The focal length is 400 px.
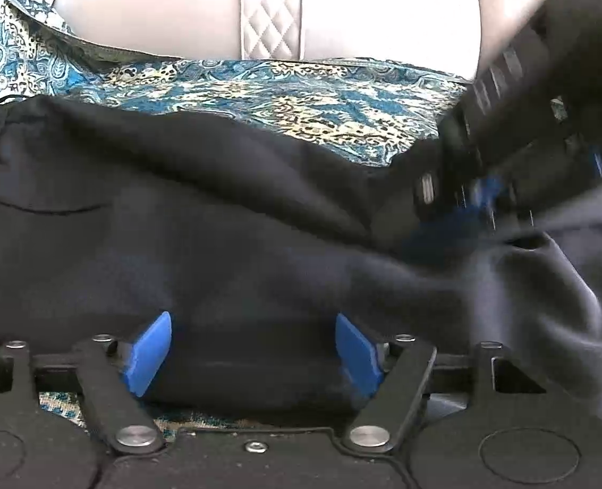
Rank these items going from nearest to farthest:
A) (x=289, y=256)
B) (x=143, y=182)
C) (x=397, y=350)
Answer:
(x=397, y=350)
(x=289, y=256)
(x=143, y=182)

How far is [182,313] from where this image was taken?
15.2 centimetres

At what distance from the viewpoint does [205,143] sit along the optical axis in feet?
0.638

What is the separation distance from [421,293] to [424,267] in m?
0.016

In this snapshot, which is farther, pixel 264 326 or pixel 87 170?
pixel 87 170

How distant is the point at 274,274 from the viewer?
0.162 meters

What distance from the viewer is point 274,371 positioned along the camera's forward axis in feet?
0.459

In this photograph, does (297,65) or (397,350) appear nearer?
(397,350)

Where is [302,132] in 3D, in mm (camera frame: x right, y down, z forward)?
(2, -88, 304)

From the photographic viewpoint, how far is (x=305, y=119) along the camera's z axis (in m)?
0.325

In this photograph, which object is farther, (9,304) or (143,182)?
(143,182)

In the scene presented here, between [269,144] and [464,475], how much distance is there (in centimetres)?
18.1

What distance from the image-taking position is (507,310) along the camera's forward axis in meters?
0.158

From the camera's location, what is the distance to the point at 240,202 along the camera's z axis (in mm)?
186

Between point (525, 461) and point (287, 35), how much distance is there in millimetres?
541

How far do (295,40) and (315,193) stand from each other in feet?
1.295

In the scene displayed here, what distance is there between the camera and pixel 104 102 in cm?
37.7

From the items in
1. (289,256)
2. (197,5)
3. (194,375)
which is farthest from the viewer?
(197,5)

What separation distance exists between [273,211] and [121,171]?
0.092 metres

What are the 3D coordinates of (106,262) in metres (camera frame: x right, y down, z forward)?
(-0.087, 0.009, 0.162)

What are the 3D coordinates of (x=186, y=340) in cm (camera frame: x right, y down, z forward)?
(-4.3, 3.7, 14.4)

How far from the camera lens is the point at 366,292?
0.521 ft

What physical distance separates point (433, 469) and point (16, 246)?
0.679ft
